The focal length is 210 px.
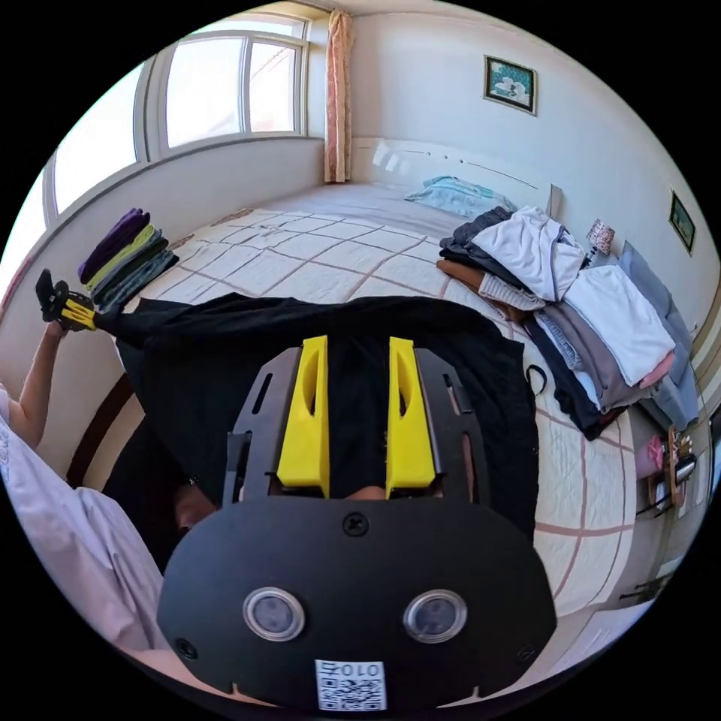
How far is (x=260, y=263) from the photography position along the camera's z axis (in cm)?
49.7

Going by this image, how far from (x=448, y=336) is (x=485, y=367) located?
0.078 m

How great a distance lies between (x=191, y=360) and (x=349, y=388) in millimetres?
279

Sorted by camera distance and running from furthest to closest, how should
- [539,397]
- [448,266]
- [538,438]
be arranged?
1. [448,266]
2. [539,397]
3. [538,438]

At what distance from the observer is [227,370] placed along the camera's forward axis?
28.4 centimetres

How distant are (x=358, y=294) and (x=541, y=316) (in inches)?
15.33

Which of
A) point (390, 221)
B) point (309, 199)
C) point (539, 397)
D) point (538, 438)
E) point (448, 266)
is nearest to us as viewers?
point (538, 438)

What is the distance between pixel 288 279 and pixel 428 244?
0.497 metres

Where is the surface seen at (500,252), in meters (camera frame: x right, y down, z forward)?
(0.271, -0.227, 0.325)

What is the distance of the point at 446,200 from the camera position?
1.070m

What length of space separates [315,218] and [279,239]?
27.6cm

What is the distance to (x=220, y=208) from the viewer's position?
2.752 feet

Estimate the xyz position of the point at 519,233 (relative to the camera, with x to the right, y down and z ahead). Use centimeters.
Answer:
(34.3, -29.3, 32.6)

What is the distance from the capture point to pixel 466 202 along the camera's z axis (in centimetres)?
103.1

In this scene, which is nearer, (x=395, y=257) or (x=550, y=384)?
(x=550, y=384)

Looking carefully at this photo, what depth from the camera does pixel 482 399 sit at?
0.263 meters

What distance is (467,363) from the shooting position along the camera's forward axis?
0.974 ft

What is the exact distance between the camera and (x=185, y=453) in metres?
0.227

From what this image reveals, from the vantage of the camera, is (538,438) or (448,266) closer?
(538,438)

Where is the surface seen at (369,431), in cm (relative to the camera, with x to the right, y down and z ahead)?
(0.8, 7.4, 24.0)

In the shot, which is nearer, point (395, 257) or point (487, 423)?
point (487, 423)

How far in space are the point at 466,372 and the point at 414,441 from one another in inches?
10.19

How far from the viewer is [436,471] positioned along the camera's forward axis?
6.1 centimetres
